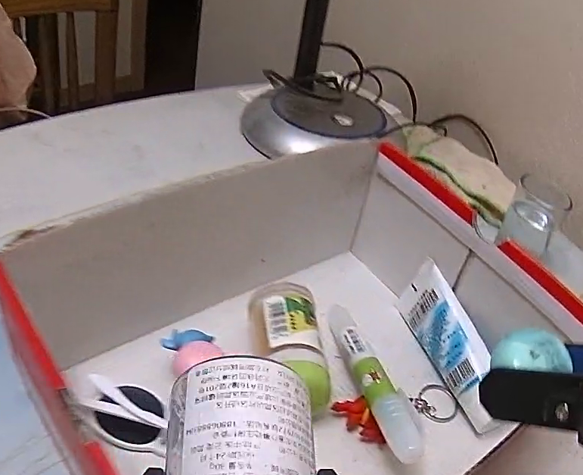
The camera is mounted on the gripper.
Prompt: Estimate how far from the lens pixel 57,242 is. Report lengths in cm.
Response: 28.0 cm.

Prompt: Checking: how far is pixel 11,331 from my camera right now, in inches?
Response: 10.2 in.

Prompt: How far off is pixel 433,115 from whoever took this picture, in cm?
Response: 76.5 cm.

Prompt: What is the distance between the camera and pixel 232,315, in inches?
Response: 15.6 in.

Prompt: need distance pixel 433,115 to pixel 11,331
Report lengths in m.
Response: 0.646 m.

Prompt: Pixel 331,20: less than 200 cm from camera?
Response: Yes.

